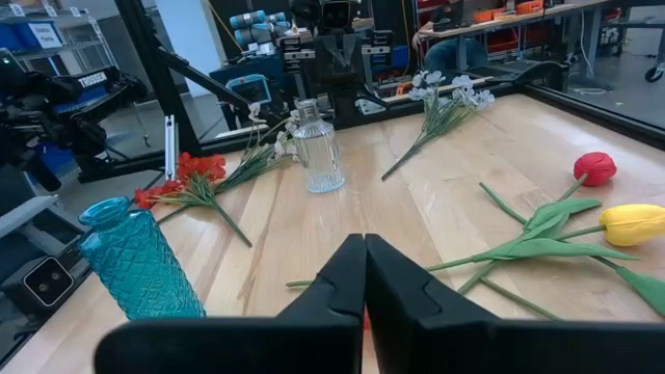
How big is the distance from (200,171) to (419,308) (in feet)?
1.945

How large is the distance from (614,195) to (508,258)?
0.159 metres

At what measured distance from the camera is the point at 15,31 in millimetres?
2941

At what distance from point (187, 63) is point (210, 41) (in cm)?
470.2

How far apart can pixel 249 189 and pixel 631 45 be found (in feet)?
15.303

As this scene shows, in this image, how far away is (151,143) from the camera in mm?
4207

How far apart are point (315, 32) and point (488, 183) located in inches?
14.46

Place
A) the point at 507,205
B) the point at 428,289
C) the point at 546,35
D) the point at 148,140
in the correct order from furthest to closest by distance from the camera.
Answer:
the point at 148,140, the point at 546,35, the point at 507,205, the point at 428,289

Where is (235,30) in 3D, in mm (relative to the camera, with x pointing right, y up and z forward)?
(-762, 1223, 2580)

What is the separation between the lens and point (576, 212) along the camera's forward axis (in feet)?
1.089

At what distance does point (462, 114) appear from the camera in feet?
2.071

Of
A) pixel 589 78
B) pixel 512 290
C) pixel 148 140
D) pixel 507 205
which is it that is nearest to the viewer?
pixel 512 290

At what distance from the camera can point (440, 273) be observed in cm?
30.0

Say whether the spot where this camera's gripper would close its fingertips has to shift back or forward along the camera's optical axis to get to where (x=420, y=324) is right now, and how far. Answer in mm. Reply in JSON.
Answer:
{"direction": "back", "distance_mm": 51}

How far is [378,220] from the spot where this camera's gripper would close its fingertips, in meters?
0.290

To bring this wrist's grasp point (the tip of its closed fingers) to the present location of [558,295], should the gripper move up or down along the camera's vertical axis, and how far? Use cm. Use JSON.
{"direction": "down", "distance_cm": 6.3}

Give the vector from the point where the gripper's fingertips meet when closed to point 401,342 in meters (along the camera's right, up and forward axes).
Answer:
(0.003, -0.013, -0.041)

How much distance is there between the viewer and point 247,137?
758 millimetres

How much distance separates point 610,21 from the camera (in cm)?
338.2

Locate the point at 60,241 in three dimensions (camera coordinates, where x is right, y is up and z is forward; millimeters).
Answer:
(-1026, -198, 1247)

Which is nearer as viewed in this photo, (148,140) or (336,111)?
(336,111)

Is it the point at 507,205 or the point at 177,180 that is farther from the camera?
the point at 177,180

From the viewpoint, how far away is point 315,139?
0.451m

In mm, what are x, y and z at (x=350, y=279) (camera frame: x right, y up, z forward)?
(4, -19, 72)

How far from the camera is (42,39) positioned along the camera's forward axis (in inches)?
123.73

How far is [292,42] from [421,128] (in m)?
0.280

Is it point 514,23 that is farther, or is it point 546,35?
point 546,35
